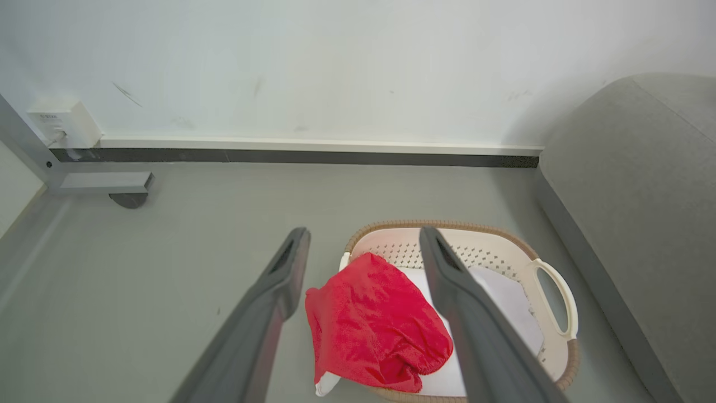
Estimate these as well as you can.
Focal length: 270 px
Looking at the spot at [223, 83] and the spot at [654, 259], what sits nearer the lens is the spot at [654, 259].
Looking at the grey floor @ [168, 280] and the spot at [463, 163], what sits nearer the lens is the grey floor @ [168, 280].
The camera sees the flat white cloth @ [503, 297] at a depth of 45.0 centimetres.
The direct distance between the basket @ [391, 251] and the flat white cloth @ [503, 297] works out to 20.1 centimetres.
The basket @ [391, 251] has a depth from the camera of 46.2 centimetres.
